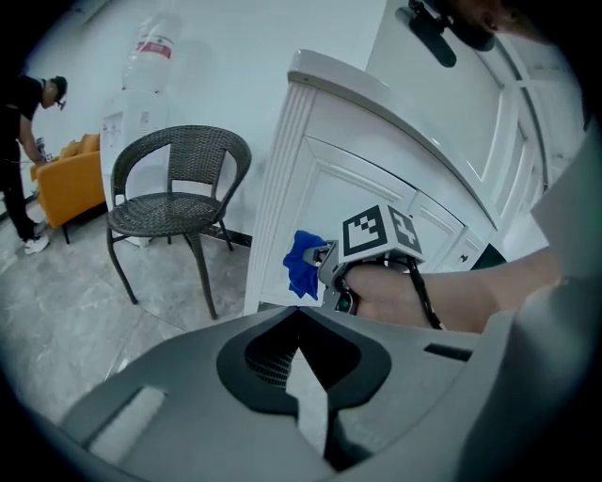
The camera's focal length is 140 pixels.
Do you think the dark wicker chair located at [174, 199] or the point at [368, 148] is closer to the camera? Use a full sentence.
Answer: Weighing the dark wicker chair located at [174, 199] against the point at [368, 148] for camera distance, the nearer is the point at [368, 148].
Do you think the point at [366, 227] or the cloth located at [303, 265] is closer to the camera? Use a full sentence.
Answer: Weighing the point at [366, 227] against the cloth located at [303, 265] for camera distance, the nearer is the point at [366, 227].
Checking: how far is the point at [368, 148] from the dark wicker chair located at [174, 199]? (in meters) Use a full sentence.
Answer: The 3D distance between the point at [368, 148] and the dark wicker chair located at [174, 199] comes to 0.70 meters.
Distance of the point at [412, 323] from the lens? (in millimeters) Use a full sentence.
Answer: From the viewpoint of this photo, the point at [412, 323] is 103 millimeters away.
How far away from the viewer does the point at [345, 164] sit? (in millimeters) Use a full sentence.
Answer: Looking through the camera, the point at [345, 164] is about 256 millimeters away.
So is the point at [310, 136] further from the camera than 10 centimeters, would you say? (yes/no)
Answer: yes
